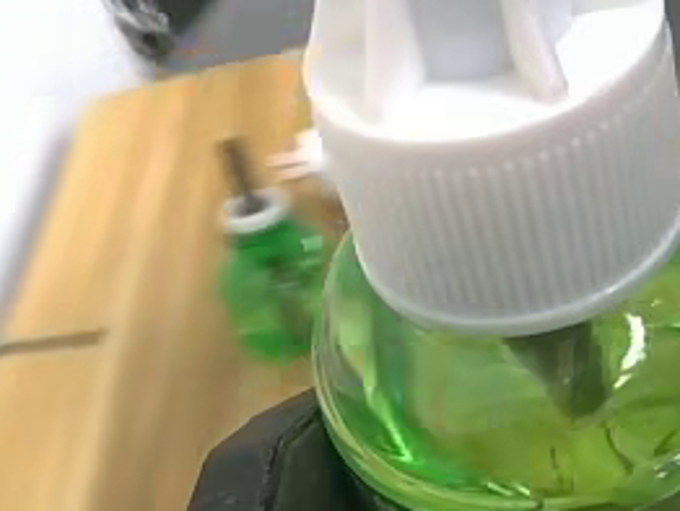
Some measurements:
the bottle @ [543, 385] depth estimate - 7.4 centimetres
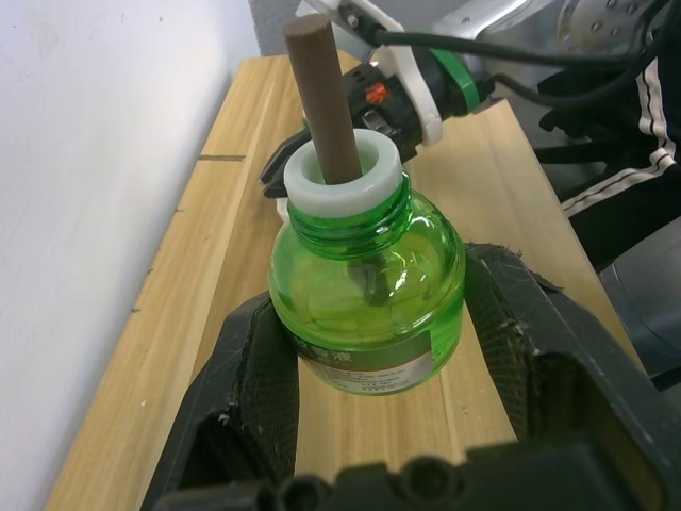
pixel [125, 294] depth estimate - 30.9 centimetres
